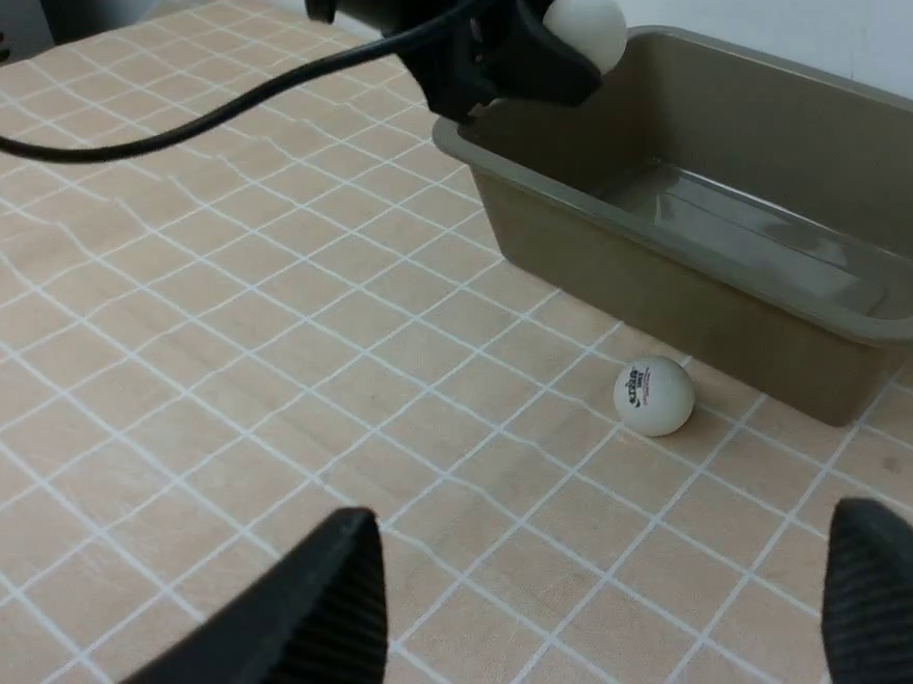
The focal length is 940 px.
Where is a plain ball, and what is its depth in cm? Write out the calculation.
Position in the image: (652, 389)
Endpoints: (636, 359), (672, 431)
Size in pixels = √((672 - 636)² + (431 - 359)²) = 80 px
Real size ≈ 3.9 cm
Distance from the camera = focal length · real size / size in pixels = 940 · 3.9 / 80 = 45.8 cm
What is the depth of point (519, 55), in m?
0.425
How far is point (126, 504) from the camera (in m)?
0.436
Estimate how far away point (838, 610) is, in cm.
11.2
